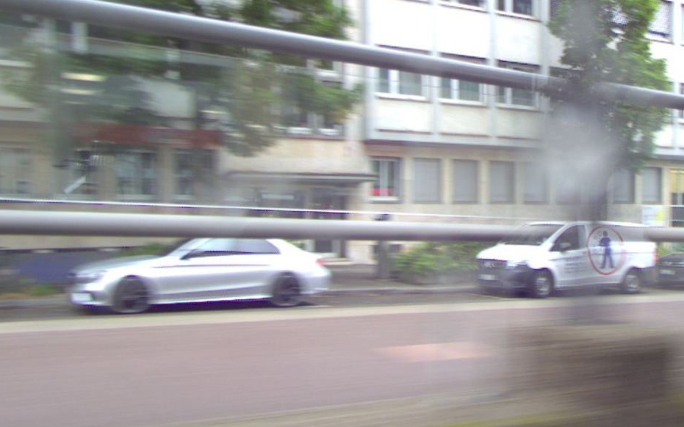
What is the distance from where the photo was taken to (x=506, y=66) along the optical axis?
1.97m

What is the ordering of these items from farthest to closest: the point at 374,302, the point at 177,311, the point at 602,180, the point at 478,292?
the point at 374,302 → the point at 177,311 → the point at 602,180 → the point at 478,292

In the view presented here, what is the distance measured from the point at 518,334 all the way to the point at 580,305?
1154 millimetres

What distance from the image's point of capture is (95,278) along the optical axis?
12.8 m

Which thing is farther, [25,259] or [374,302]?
[25,259]

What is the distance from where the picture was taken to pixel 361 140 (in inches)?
899

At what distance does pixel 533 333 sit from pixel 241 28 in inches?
75.9

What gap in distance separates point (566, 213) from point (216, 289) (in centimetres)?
1209

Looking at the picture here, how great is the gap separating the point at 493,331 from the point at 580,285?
123 centimetres

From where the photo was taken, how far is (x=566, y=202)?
2040 millimetres

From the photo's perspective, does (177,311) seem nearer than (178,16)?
No

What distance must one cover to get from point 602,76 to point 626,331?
1482mm

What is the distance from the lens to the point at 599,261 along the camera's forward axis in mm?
2008

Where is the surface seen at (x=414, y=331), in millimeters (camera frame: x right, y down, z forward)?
(335, 520, 3300)

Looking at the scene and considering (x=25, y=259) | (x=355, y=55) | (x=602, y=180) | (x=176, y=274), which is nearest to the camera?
(x=355, y=55)

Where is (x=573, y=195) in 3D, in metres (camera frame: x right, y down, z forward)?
(0.68, -0.05, 2.05)

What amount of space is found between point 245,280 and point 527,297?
32.3 ft

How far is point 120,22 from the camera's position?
1.62 meters

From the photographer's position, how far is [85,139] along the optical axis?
1.59 m

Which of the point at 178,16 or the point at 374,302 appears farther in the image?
the point at 374,302

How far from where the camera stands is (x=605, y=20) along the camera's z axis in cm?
194

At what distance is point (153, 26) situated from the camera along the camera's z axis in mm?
1640

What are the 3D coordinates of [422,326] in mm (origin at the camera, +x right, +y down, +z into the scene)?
(379, 500, 3299)
